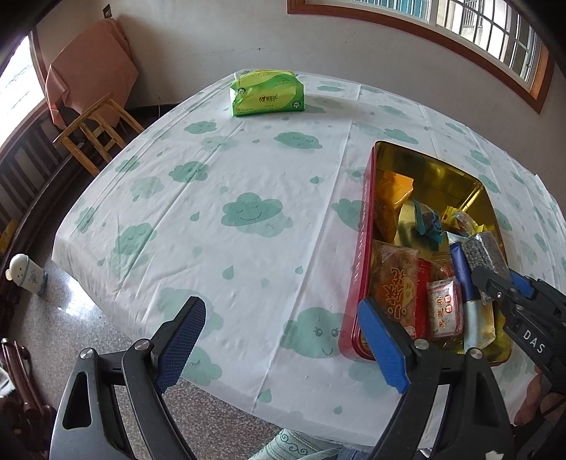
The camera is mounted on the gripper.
Camera-to-surface at (131, 204) range?
A) 49.5 centimetres
B) 25.2 centimetres
C) 12.8 centimetres
D) 97.5 centimetres

B)

Give me the depth of the surface at (170, 281).
A) 44.3 centimetres
B) 19.5 centimetres
C) 29.4 centimetres

B)

What's the camera's distance to the surface at (281, 364)?
A) 24.4 centimetres
B) 15.6 centimetres

B)

